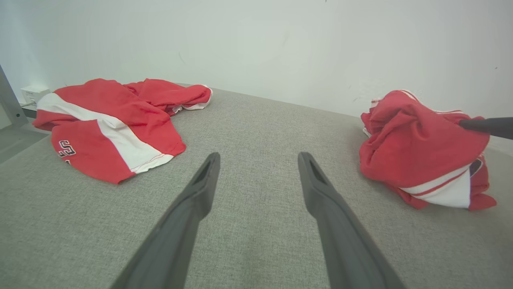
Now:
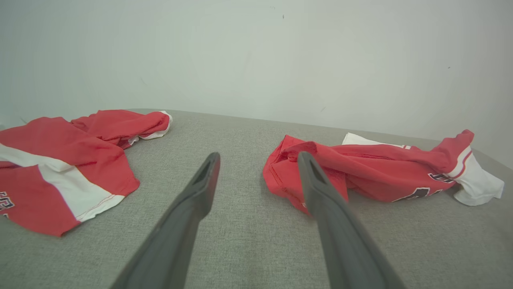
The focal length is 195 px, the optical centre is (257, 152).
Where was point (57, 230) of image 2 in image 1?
[114, 178]
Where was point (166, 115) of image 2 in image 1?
[208, 89]
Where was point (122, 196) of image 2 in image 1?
[171, 156]
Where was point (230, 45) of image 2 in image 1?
[269, 26]
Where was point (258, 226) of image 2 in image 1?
[296, 197]
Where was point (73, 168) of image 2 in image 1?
[126, 127]
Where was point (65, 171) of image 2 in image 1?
[120, 129]
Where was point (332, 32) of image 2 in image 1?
[376, 19]
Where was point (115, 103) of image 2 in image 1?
[152, 77]
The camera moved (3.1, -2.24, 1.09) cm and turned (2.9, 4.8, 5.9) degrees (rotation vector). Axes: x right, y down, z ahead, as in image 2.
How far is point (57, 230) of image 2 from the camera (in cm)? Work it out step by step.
Match in image 1: (114, 178)
Lens distortion: too large to triangulate
Depth by eye: about 18.1 cm
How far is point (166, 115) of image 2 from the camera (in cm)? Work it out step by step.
Match in image 1: (208, 89)
Lens distortion: small
Without the rotation = (208, 89) rotated by (-2.9, -4.8, -5.9) degrees = (185, 104)
Shift in x = 185 - 166 = 19 px
Pixels from centre = 185 - 257 = -72 px
Depth = (focal length * move right - pixels from centre * move ahead) / shift = (195 * 3.1 - (-72) * 1.09) / 19 = (604.5 - (-78.48)) / 19 = 682.98 / 19 = 35.9 cm
